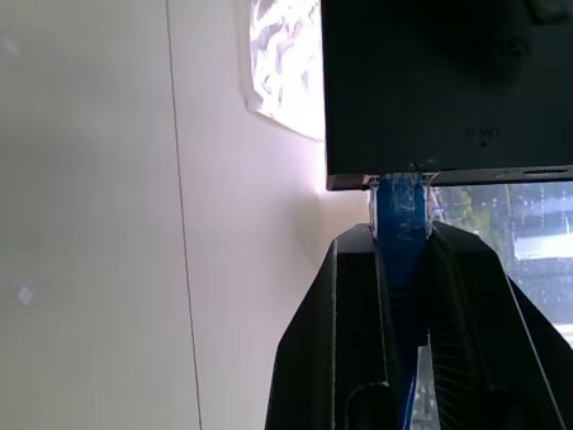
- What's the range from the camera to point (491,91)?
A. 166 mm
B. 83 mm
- B. 83 mm
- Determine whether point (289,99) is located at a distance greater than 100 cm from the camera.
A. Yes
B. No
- B. No
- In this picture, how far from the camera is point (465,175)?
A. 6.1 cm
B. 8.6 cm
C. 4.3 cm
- B. 8.6 cm
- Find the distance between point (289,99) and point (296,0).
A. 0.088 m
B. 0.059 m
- A. 0.088 m
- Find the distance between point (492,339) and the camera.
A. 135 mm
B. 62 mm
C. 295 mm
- B. 62 mm
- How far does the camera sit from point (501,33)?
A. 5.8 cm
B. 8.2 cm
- B. 8.2 cm
